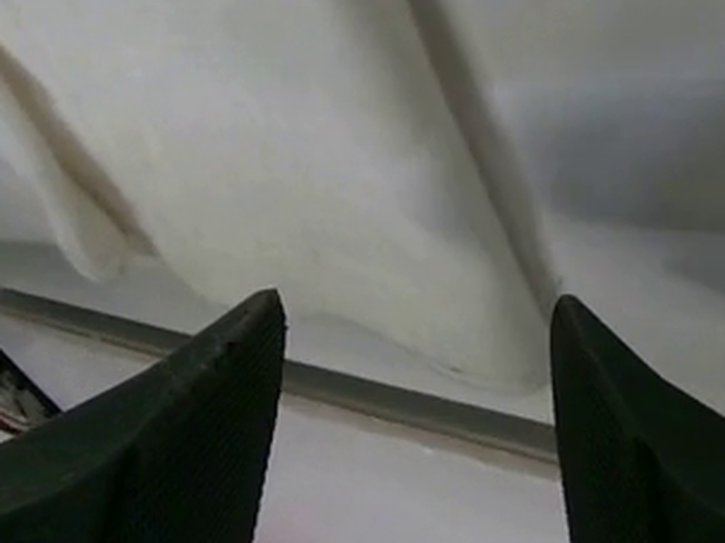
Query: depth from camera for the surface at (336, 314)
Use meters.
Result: 0.237 meters
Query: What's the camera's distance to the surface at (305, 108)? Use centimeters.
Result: 18.1 centimeters
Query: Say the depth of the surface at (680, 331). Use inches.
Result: 6.4 inches
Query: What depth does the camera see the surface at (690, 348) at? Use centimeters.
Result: 16.5 centimeters
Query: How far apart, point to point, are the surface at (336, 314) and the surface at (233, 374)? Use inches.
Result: 4.7 inches
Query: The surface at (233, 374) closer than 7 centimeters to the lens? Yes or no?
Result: No
